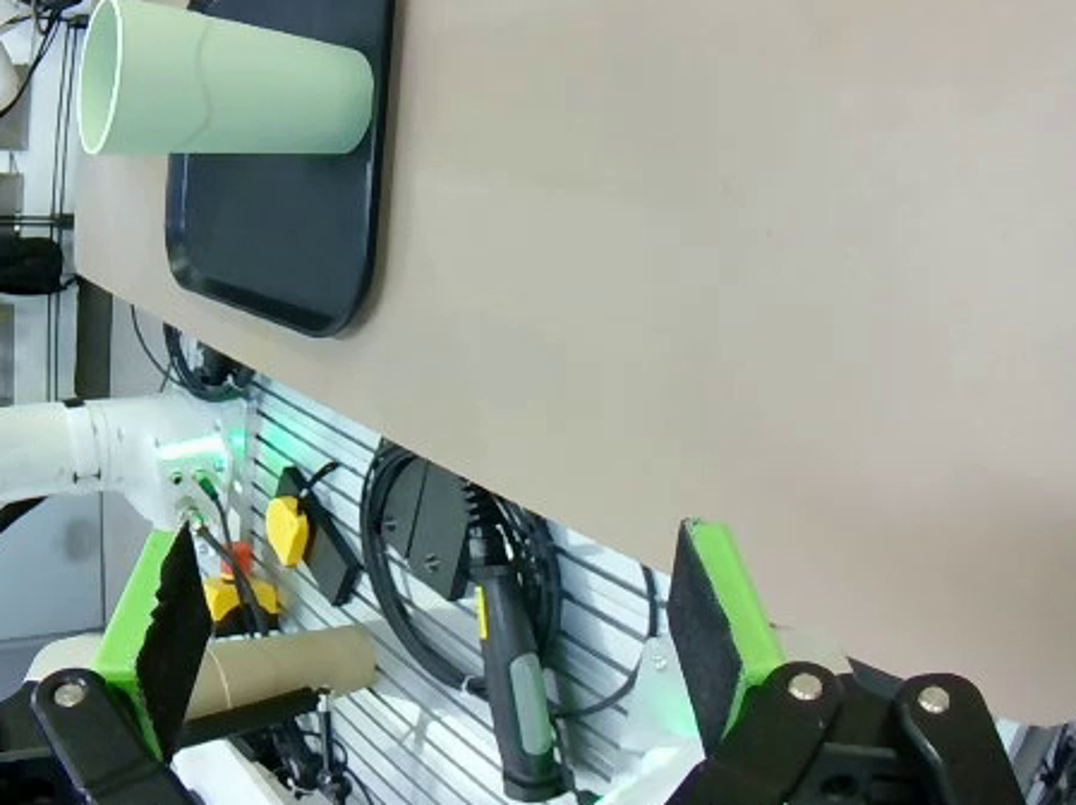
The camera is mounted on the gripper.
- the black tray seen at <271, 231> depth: 614 mm.
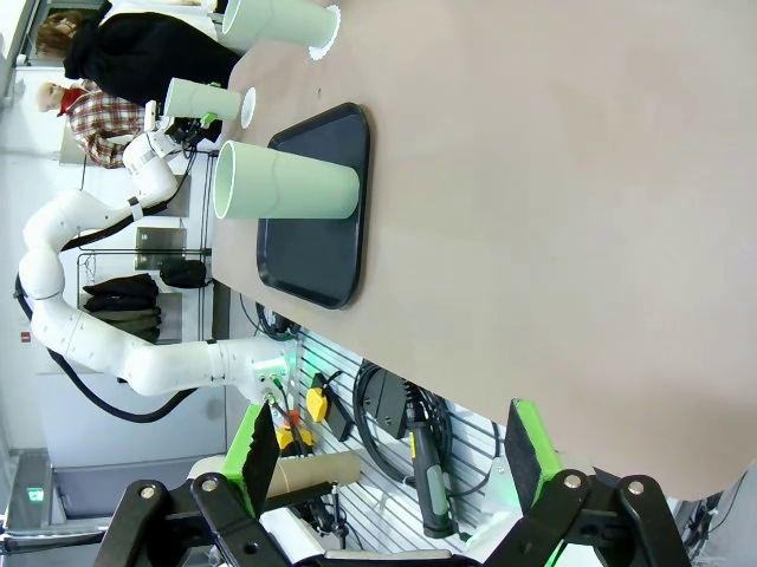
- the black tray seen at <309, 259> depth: 614 mm.
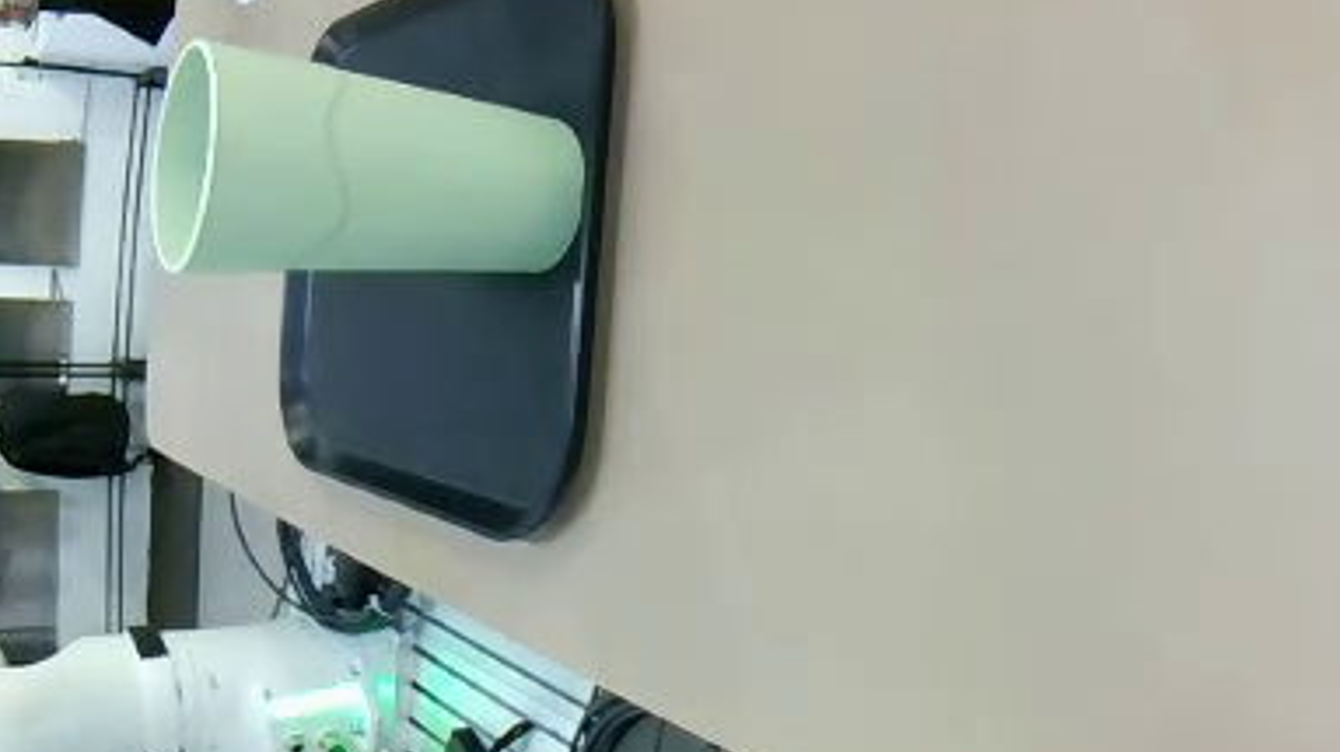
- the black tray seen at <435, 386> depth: 614 mm.
